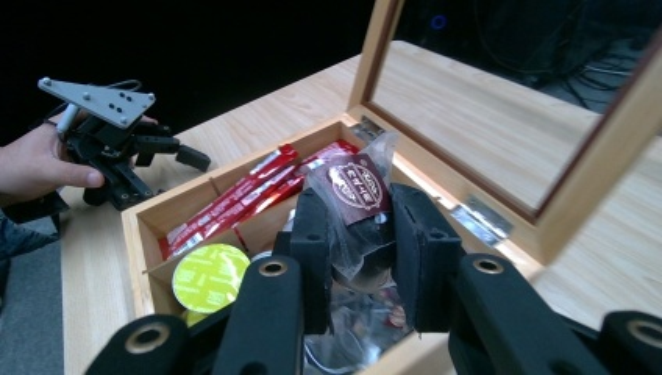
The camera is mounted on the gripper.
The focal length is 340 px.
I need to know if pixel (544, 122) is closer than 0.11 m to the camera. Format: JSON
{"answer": false}
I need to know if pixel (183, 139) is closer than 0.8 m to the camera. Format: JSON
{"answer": true}
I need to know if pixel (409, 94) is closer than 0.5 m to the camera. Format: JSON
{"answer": true}
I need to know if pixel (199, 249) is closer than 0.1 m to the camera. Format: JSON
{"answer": false}
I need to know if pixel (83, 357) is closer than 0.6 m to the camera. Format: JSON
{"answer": true}
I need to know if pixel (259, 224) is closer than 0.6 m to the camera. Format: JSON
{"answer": true}
